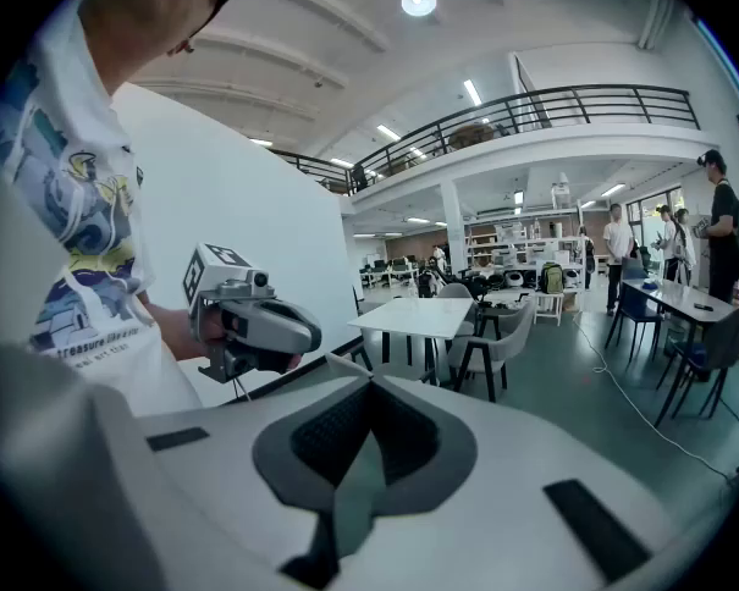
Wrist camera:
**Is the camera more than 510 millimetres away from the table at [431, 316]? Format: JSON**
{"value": true}

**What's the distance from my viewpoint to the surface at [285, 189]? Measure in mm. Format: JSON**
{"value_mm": 1725}

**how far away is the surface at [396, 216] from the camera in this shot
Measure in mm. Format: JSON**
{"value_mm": 5412}

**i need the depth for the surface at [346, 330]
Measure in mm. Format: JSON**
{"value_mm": 2418}

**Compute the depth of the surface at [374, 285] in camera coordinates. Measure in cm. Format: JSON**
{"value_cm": 697.8}

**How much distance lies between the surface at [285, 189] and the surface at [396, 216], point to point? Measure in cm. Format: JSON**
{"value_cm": 428.5}

